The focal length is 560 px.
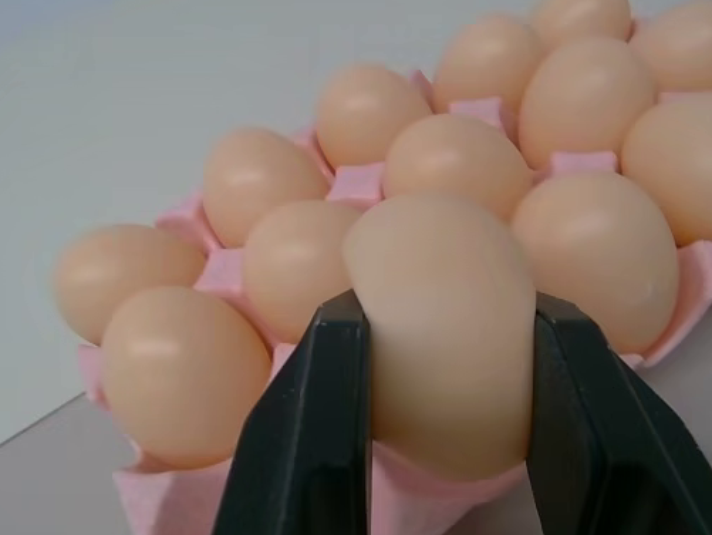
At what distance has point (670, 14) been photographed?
182 mm

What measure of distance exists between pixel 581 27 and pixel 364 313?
17.2 centimetres

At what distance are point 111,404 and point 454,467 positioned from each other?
9.0 cm

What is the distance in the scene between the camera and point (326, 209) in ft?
0.472

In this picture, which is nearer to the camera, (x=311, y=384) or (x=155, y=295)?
(x=311, y=384)

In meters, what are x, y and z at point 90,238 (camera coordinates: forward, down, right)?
(0.163, -0.008, -0.075)

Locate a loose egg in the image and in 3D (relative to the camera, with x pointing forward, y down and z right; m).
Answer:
(446, 326), at (0.081, 0.009, 0.013)

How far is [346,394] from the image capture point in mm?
68

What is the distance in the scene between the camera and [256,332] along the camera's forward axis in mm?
144

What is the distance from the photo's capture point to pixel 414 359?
0.266ft

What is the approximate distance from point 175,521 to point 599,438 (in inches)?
3.60

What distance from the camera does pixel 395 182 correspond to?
0.505ft

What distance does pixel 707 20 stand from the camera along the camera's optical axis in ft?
0.572

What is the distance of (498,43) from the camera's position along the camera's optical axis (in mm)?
191

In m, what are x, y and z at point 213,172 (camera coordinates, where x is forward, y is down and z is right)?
(0.177, -0.029, -0.044)

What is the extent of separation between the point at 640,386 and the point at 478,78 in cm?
14.6

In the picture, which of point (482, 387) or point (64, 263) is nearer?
point (482, 387)

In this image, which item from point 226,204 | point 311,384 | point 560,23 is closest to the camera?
point 311,384
